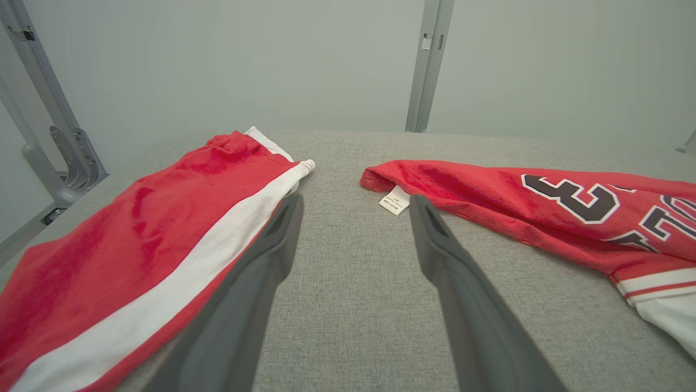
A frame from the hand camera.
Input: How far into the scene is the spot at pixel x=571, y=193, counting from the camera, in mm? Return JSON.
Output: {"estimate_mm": 242}
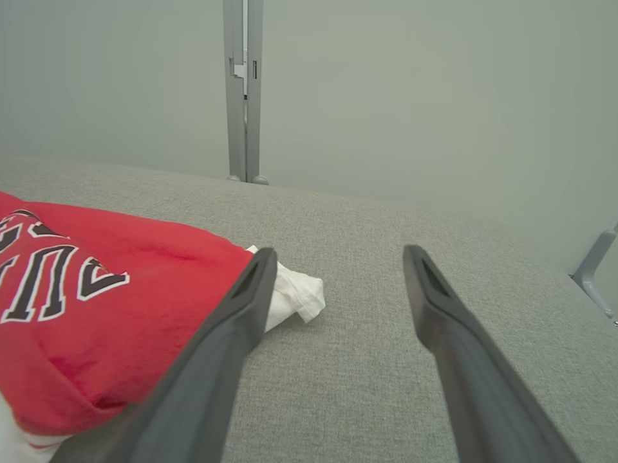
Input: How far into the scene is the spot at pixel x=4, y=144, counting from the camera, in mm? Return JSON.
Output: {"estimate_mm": 828}
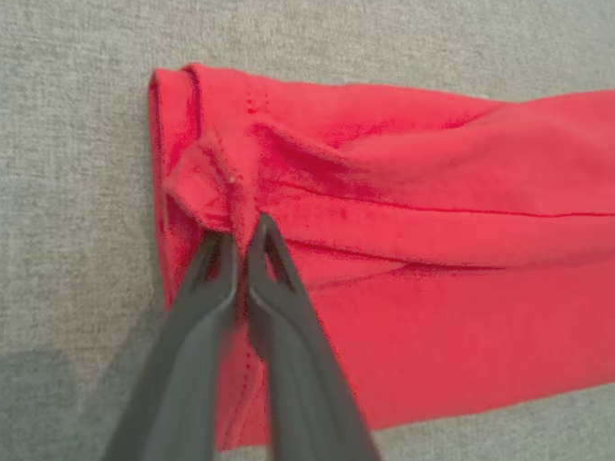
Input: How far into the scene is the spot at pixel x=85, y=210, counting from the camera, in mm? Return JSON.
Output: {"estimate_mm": 103}
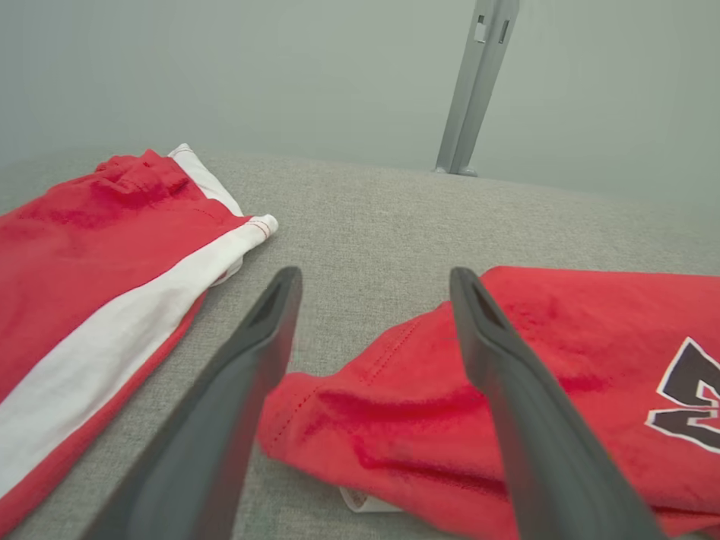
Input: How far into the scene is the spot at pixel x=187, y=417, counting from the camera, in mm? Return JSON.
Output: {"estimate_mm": 64}
